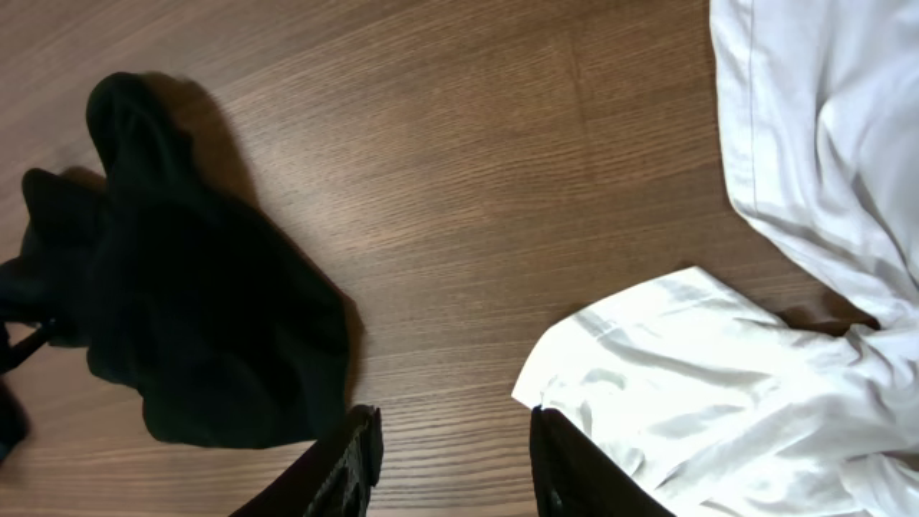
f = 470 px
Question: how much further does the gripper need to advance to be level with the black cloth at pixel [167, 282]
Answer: About 248 millimeters.

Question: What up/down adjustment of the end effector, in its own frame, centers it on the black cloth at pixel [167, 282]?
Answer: 97 millimeters down.

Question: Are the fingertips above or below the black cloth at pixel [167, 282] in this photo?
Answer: Below.

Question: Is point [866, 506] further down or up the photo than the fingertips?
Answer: Down.

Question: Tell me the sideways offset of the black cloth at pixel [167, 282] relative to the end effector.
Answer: 227 millimeters left.

